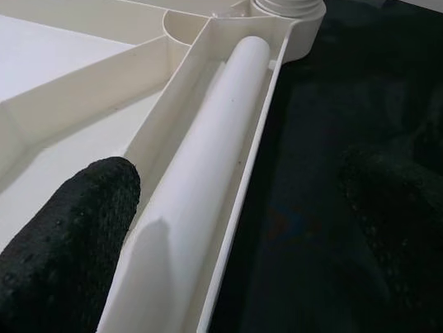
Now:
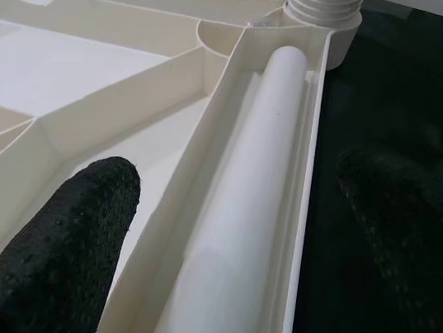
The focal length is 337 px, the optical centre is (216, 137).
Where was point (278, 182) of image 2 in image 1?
[225, 164]
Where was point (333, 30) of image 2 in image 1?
[295, 22]
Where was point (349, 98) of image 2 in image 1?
[313, 87]
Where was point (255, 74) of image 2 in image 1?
[222, 63]
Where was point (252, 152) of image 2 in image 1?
[203, 136]
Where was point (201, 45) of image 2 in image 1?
[165, 35]
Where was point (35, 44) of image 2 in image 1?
[9, 33]
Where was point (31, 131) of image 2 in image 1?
out of view
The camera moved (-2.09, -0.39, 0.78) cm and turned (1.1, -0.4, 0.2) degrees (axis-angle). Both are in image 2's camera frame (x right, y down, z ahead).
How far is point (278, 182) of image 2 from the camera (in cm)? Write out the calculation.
Same point in image 1: (225, 164)
Lens distortion: small
Corrected for the turn = (225, 164) rotated by (-1.1, 0.4, -0.2) degrees = (227, 170)
Disparity in x = 227 − 278 = -51 px
Pixels from centre = 227 − 216 = 11 px
Depth = (focal length × move right − pixels from centre × move ahead) / disparity = (337 × (-2.09) − 11 × 0.78) / (-51) = (-704.33 − 8.58) / (-51) = -712.91 / (-51) = 14.0 cm
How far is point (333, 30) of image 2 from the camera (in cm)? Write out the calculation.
Same point in image 1: (295, 22)
Lens distortion: small
Corrected for the turn = (295, 22) rotated by (-1.1, 0.4, -0.2) degrees = (297, 29)
Disparity in x = 297 − 333 = -36 px
Pixels from centre = 297 − 216 = 81 px
Depth = (focal length × move right − pixels from centre × move ahead) / disparity = (337 × (-2.09) − 81 × 0.78) / (-36) = (-704.33 − 63.18) / (-36) = -767.51 / (-36) = 21.3 cm
